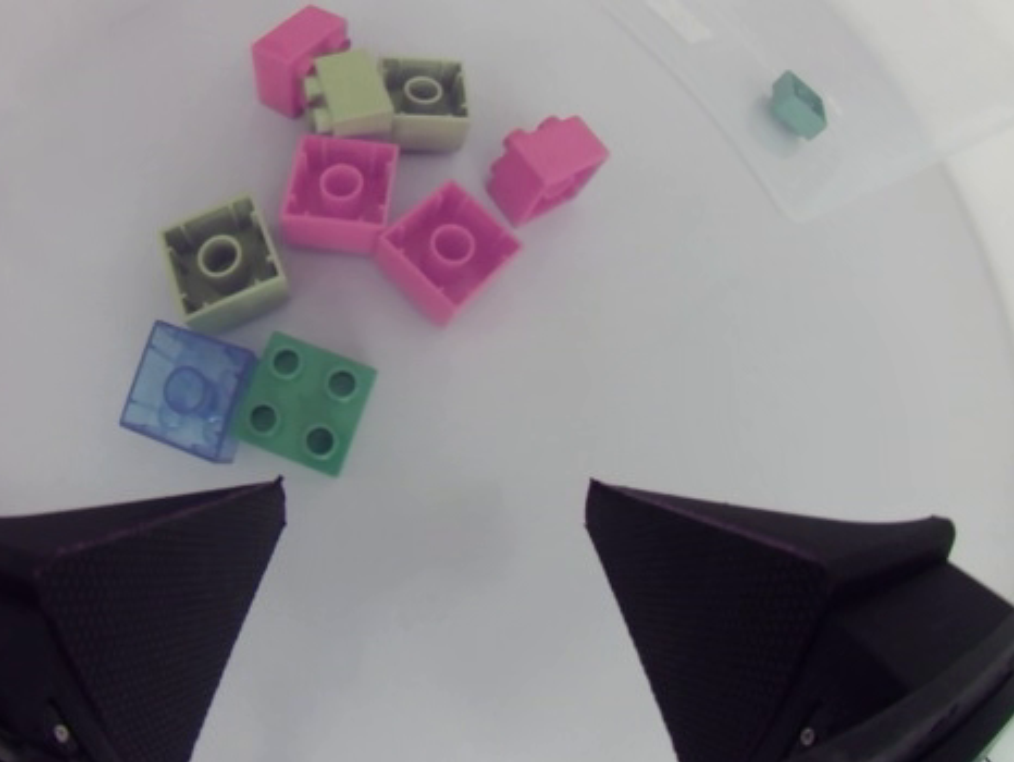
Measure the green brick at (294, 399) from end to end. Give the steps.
Real size: about 3.1 cm
Opposite edges: (250, 382), (358, 424)
Apparent size = sqrt((358 - 250)^2 + (424 - 382)^2) = 116 px
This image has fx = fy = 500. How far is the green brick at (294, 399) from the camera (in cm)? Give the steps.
Depth = focal length * real size / apparent size = 500 * 3.1 / 116 = 13.4 cm
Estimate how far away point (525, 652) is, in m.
0.141
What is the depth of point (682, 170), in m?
0.195
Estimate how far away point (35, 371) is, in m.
0.130
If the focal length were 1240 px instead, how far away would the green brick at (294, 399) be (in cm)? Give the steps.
Depth = focal length * real size / apparent size = 1240 * 3.1 / 116 = 33.1 cm
